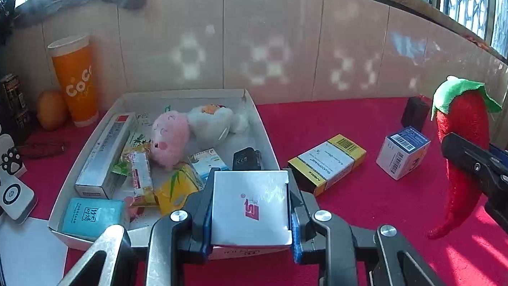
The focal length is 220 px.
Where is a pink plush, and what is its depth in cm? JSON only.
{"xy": [170, 129], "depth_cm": 26.3}
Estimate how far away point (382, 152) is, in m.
0.291
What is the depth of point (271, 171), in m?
0.092
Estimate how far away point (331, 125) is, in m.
0.401
